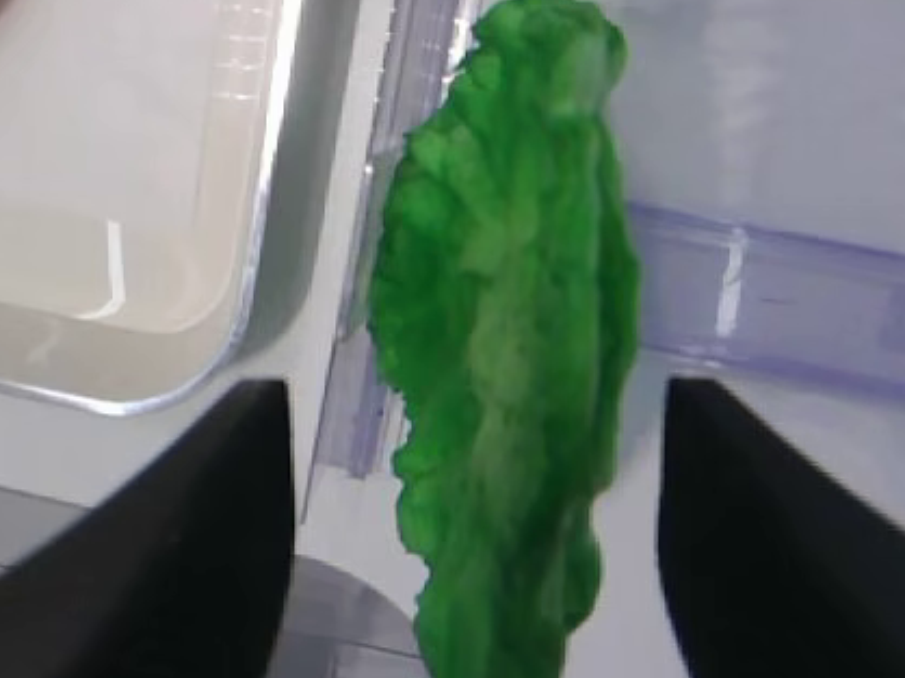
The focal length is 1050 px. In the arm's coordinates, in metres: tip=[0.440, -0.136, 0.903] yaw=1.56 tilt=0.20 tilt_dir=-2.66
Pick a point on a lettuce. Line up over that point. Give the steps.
Lettuce: pixel (514, 397)
Going straight down, the gripper lands at: (494, 363)
Gap right in the picture ≈ 0.003 m
Gap up in the picture ≈ -0.003 m
Picture right, in the arm's axes = (cos(yaw), sin(yaw)) = (cos(1.56), sin(1.56)) = (0.011, 1.000)
Picture up, in the arm's axes = (-sin(yaw), cos(yaw)) = (-1.000, 0.011)
Move = gap right × picture right + gap up × picture up = 0.003 × (0.011, 1.000) + (-0.003) × (-1.000, 0.011) = (0.003, 0.003) m
Target = tip + move = (0.440, -0.136) + (0.003, 0.003) = (0.443, -0.133) m
Distance to move = √(0.003² + 0.003²) = 0.004 m
Lined up already (within 0.02 m)? 0.004 < 0.02, so yes
